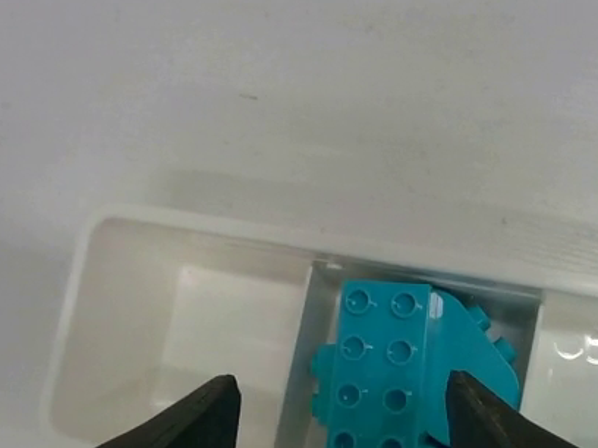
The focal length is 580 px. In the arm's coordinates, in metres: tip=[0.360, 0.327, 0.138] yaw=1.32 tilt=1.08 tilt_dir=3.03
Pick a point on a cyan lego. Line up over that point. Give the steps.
Cyan lego: pixel (406, 336)
Where the gripper would land: (382, 394)
Error right in the picture: about 0.008 m
Error up in the picture: about 0.020 m
Picture right, in the arm's axes = (cos(yaw), sin(yaw)) = (cos(1.32), sin(1.32)) = (0.248, 0.969)
Picture up, in the arm's axes = (-sin(yaw), cos(yaw)) = (-0.969, 0.248)
Move = error right * picture right + error up * picture up = 0.008 * (0.248, 0.969) + 0.020 * (-0.969, 0.248) = (-0.017, 0.013) m
Goal = tip + move = (0.360, 0.327) + (-0.017, 0.013) = (0.343, 0.340) m
Distance to move = sqrt((-0.017)^2 + 0.013^2) = 0.021 m
Already lined up (within 0.02 m)? 0.021 >= 0.02, so no
